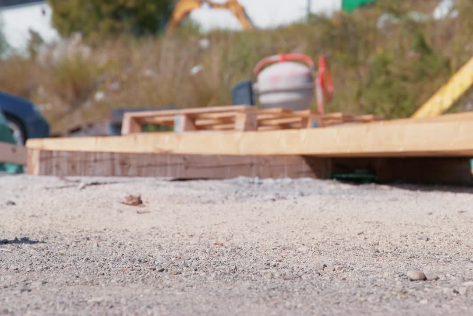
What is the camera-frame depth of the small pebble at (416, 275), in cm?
378.7
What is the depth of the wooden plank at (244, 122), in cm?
1032.8
